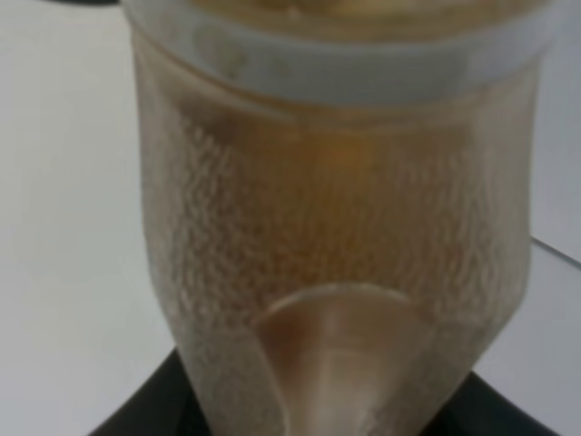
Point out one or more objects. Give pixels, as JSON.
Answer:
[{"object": "bottle", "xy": [336, 209]}]

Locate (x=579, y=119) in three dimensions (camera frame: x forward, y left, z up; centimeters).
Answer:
(30.7, -16.2, 5.7)

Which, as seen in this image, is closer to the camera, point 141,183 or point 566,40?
point 141,183

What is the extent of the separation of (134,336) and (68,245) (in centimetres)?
6.7

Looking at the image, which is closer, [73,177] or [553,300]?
[73,177]

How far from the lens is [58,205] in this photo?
8.31 inches

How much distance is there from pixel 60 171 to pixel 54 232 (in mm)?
26

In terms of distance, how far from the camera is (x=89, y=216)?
22.2cm

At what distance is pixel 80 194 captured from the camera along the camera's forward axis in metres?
0.215

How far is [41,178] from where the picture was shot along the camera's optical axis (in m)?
0.202

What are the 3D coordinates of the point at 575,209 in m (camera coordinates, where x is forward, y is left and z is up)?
(0.322, -0.167, 0.007)

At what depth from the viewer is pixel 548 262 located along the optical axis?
0.316 metres

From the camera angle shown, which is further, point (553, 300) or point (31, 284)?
point (553, 300)

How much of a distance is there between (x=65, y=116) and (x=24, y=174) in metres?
0.025

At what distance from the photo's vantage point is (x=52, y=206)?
21.0 cm

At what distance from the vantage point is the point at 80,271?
0.231 m

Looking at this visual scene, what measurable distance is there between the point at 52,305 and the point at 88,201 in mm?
48

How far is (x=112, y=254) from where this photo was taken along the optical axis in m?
0.238
